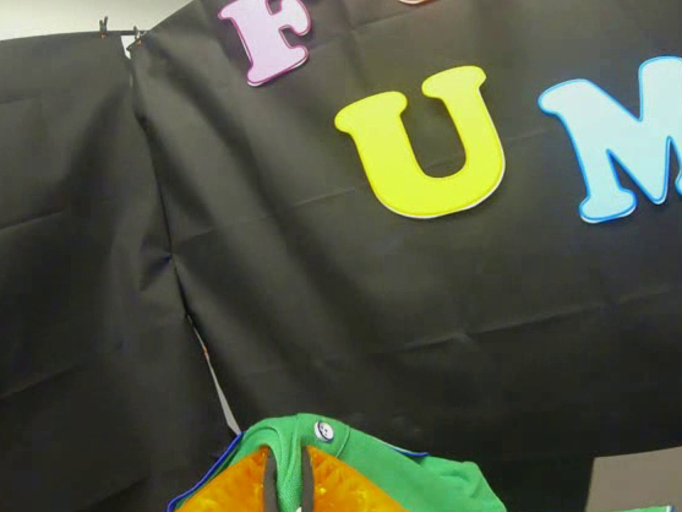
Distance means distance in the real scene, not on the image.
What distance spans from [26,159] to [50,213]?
0.171 m

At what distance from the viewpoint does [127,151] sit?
35.27 inches

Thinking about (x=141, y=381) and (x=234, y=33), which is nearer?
(x=141, y=381)

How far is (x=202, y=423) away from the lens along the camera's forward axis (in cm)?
79.7

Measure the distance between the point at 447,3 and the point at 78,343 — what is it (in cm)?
114.2

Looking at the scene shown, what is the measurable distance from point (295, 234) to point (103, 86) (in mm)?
756

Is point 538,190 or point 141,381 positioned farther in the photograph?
point 141,381

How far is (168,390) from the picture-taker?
2.555 feet

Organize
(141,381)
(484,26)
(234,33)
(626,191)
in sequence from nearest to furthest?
(626,191) < (484,26) < (141,381) < (234,33)

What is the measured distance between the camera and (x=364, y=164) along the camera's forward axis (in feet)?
2.632

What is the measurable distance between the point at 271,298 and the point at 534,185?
0.598m

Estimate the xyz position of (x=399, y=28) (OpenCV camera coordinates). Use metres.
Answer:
(0.140, -0.561, 0.729)

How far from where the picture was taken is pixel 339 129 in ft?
2.654

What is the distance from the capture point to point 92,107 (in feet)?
2.787

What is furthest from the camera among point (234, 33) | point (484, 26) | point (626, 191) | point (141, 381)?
point (234, 33)

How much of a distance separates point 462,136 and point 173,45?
32.89 inches

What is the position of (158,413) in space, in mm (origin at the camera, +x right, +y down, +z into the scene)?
(-398, 398, 758)

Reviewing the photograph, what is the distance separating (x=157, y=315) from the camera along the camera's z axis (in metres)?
0.805

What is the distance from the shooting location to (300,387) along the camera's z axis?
33.46 inches

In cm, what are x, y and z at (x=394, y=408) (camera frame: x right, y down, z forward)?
(12.5, 38.0, 81.8)

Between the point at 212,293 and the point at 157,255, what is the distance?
0.167m

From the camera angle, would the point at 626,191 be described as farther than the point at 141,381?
No

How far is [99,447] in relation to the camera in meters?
0.647
